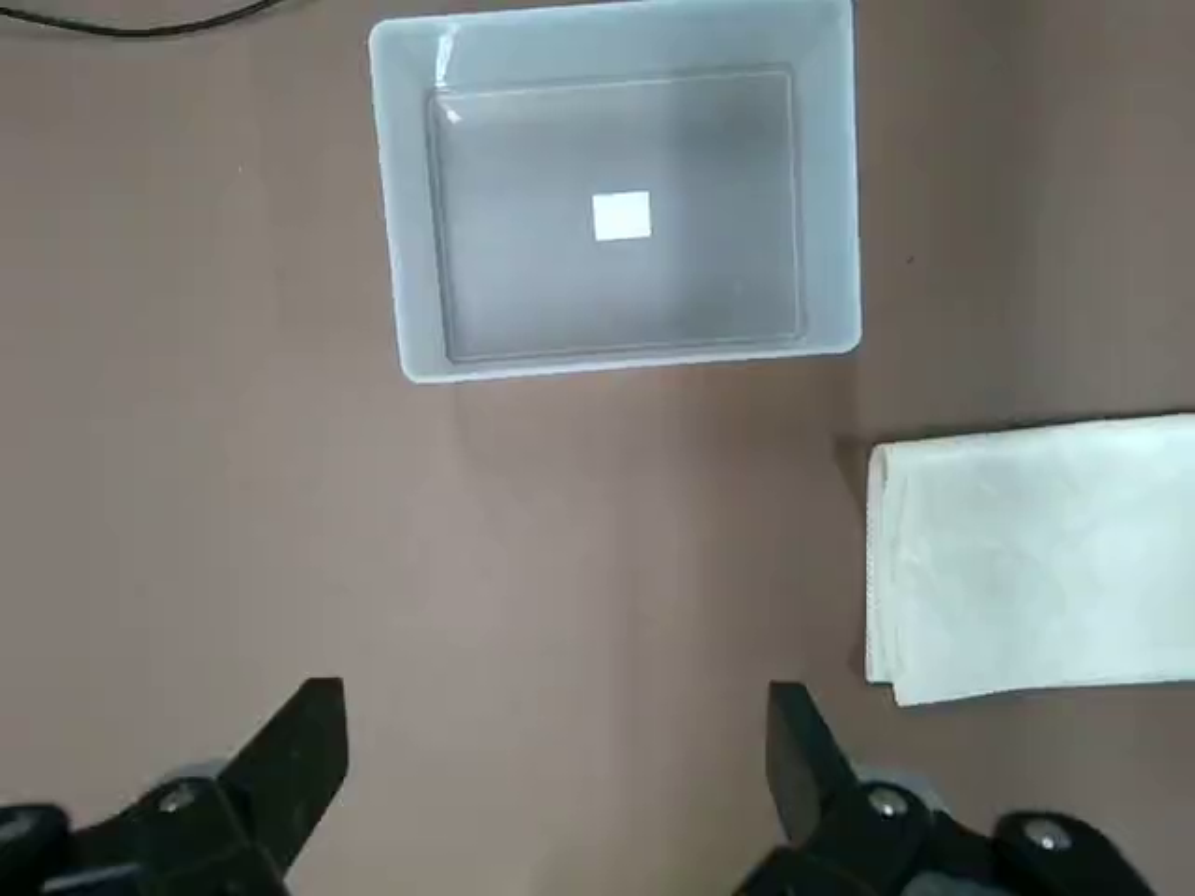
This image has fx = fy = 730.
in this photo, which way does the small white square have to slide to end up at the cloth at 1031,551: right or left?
right
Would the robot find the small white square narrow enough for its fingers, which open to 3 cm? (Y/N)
N
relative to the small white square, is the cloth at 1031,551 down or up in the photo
down
